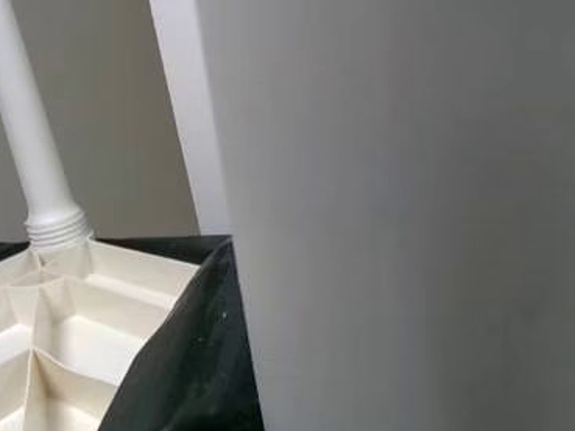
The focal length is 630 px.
What distance is point x=571, y=89 from the camera at?
Around 1.7 inches
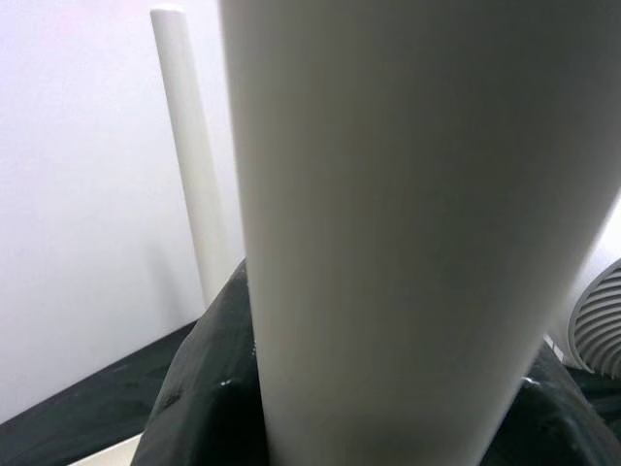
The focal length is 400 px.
What distance is point x=109, y=285 from the camera at?
Around 20.0 inches
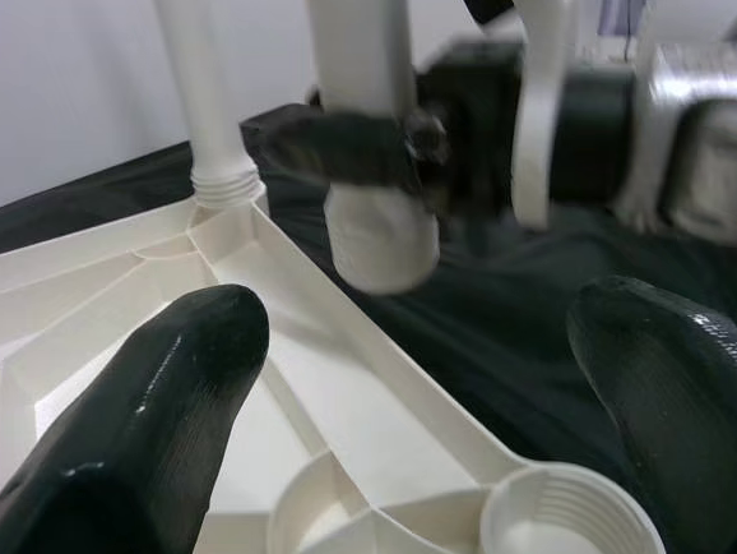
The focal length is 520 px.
What distance is point x=297, y=447 from the camera at?
Around 8.4 inches
